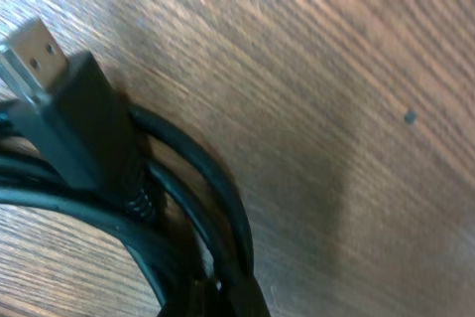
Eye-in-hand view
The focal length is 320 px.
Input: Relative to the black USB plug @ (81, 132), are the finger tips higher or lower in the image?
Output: lower
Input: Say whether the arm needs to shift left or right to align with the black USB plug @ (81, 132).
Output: left
